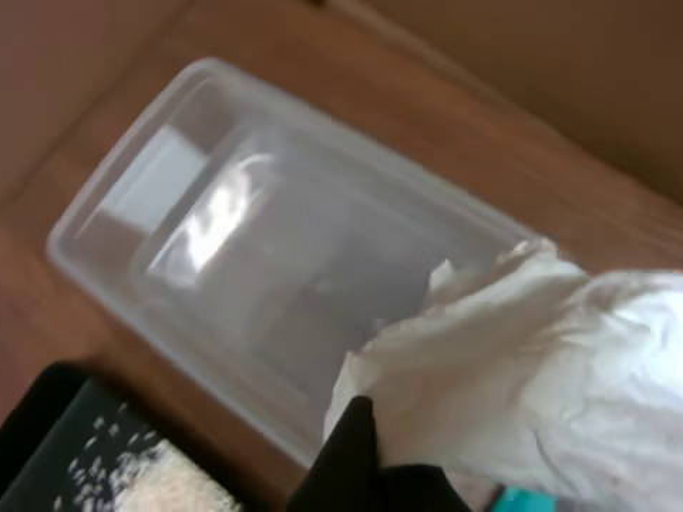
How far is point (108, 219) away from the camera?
1.224 feet

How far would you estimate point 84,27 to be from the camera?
18.23 inches

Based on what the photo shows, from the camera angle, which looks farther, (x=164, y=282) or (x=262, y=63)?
(x=262, y=63)

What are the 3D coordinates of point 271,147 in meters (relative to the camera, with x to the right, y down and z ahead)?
(-0.066, -0.103, 0.443)

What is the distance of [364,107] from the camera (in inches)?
17.44

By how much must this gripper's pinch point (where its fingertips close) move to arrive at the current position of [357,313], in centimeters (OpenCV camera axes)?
(0.7, 1.3, 28.7)

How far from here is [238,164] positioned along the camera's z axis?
0.445 m

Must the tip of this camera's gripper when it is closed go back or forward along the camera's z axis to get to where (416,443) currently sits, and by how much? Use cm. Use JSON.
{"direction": "back", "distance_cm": 2.3}

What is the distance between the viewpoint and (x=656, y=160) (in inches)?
12.72

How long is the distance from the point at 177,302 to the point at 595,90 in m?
0.375

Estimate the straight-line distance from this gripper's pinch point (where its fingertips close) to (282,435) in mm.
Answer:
303

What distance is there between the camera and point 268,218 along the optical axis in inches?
16.71

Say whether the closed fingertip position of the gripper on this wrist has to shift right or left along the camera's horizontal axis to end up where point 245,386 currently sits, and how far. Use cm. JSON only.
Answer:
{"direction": "left", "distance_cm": 8.5}

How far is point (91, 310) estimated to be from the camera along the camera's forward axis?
44.3 centimetres

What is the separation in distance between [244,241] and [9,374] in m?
0.248

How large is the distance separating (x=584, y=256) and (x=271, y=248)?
0.867 ft

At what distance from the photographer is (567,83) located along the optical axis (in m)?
0.326

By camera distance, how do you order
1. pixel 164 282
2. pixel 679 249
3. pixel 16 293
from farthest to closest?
pixel 16 293, pixel 164 282, pixel 679 249

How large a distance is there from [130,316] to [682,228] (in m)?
0.416

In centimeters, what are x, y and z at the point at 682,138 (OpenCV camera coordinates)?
(22.5, -7.8, 28.6)

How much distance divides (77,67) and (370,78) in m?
0.293

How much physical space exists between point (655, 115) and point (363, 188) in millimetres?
225

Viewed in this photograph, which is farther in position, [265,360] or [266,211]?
[266,211]

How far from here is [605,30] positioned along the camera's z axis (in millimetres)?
260

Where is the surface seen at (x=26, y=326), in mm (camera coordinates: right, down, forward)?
(-294, 66, 453)

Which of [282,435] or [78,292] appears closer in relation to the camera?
[282,435]

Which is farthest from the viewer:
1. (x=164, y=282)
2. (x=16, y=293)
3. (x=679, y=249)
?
(x=16, y=293)
